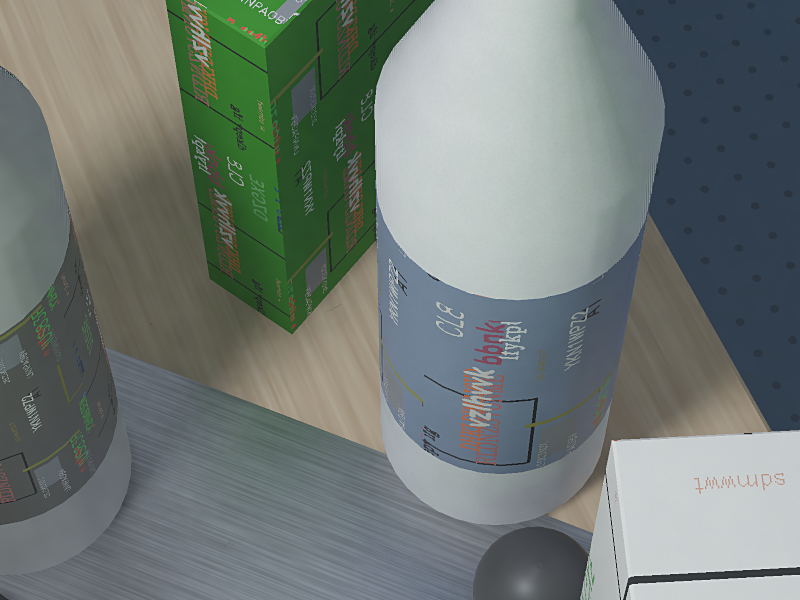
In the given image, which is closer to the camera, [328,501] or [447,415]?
[447,415]

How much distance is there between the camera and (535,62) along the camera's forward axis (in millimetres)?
500

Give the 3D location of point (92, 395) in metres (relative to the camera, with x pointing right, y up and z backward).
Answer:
(-0.092, -0.029, -0.627)

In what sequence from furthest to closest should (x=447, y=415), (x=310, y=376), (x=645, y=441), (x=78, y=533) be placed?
1. (x=310, y=376)
2. (x=78, y=533)
3. (x=447, y=415)
4. (x=645, y=441)

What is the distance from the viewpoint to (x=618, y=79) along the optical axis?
1.697 feet

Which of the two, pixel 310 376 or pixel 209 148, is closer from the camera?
pixel 209 148

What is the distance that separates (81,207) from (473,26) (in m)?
0.289

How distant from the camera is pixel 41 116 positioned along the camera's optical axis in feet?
1.787

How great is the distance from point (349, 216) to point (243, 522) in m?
0.110

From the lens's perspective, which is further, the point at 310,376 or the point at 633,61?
the point at 310,376

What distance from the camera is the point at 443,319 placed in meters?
0.580

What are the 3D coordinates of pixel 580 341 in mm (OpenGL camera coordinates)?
(51, -12, -592)

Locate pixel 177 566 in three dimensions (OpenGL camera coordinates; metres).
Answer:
(-0.073, -0.087, -0.684)

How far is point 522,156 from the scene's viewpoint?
0.516m

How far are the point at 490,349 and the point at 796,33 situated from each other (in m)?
1.011

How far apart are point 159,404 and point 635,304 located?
0.170 meters

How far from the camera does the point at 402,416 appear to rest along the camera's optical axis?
25.83 inches

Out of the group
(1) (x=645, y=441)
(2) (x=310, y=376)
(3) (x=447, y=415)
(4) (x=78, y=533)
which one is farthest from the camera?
(2) (x=310, y=376)

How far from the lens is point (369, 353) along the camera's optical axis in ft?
2.382

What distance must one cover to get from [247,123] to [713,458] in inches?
7.87

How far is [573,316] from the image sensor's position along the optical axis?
1.890ft

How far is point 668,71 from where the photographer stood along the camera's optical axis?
1521 millimetres

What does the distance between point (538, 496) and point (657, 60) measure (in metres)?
0.894
